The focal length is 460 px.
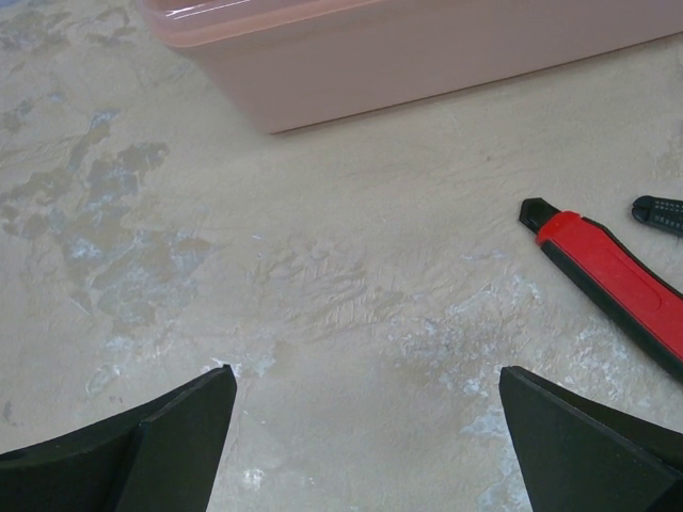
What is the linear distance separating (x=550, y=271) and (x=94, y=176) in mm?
312

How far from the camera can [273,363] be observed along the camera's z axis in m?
0.275

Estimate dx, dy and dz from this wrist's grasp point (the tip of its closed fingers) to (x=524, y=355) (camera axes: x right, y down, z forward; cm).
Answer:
(9.4, 1.8, 10.6)

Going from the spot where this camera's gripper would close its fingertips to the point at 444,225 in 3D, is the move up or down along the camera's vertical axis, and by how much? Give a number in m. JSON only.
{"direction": "up", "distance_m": 0.056}

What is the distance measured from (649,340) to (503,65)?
0.180 m

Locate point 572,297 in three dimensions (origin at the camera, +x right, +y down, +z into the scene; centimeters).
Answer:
(13.2, 2.3, 25.5)

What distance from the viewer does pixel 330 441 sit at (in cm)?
25.7

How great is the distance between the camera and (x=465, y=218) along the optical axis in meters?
0.280

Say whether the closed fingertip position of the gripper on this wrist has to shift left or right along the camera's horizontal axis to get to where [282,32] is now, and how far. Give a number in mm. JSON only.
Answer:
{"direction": "left", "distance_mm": 36}

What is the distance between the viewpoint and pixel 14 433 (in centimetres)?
29.2

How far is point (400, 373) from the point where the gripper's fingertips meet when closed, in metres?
0.121

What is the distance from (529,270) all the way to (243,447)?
193mm

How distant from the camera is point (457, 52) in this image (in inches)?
10.17

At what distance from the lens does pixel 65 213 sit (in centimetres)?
33.4

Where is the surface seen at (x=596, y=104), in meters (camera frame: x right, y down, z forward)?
(0.164, -0.098, 0.287)

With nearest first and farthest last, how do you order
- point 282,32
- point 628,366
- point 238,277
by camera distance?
point 282,32
point 628,366
point 238,277

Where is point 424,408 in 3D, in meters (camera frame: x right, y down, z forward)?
(0.046, 0.084, 0.253)

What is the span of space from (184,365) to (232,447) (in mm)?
57

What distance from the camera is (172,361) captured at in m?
0.287

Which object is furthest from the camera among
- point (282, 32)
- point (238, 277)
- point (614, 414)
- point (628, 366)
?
point (238, 277)

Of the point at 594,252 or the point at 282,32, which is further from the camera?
the point at 594,252

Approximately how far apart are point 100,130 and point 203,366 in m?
0.195

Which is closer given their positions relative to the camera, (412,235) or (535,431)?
(535,431)

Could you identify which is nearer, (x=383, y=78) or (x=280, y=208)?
(x=383, y=78)

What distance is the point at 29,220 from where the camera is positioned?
33.7 centimetres

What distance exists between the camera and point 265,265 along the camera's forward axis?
295 mm

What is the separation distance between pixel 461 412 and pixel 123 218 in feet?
0.827
